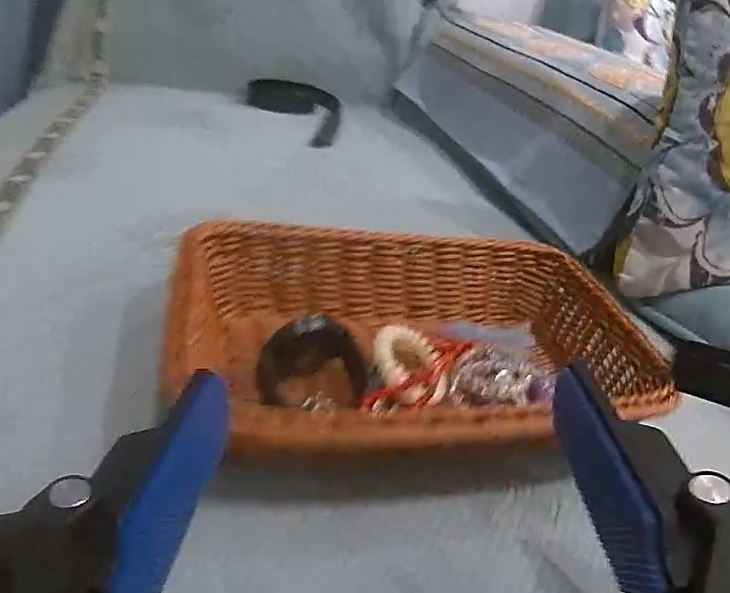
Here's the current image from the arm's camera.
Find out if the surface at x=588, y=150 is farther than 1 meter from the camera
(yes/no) No.
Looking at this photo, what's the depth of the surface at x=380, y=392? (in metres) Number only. 0.301
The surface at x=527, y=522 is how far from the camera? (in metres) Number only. 0.284
